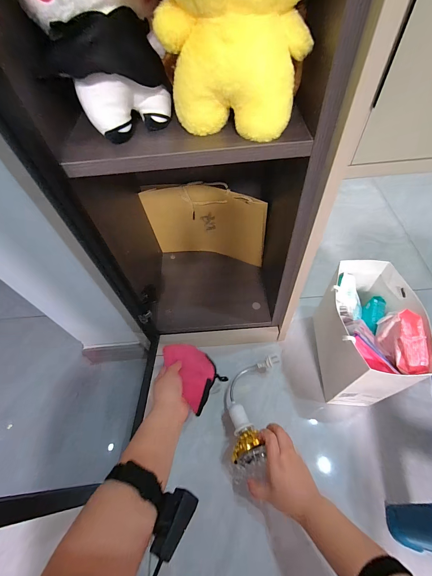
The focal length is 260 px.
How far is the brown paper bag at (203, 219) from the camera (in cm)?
66.4
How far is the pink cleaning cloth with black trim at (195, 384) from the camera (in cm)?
53.3
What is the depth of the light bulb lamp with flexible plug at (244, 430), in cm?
54.9
